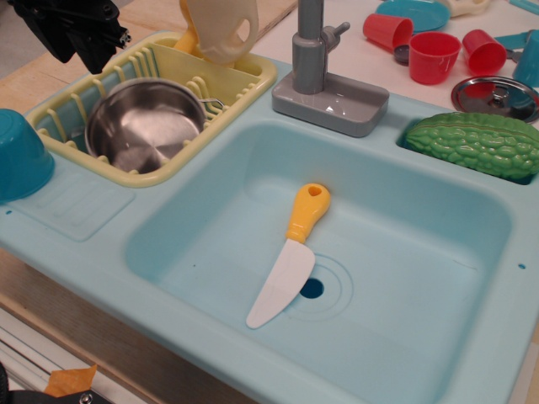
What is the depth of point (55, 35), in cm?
37.4
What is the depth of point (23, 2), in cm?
35.2
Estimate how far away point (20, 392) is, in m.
0.265
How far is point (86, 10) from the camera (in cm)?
32.6
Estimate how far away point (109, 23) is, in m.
0.330
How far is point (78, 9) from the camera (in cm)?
32.7
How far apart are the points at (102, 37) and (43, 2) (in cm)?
4.0
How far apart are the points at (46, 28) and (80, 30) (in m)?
0.043
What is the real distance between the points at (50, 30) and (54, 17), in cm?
1.8
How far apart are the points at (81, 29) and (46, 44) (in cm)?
5.3
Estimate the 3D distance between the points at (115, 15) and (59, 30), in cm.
7.7
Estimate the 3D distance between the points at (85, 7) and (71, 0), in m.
0.012
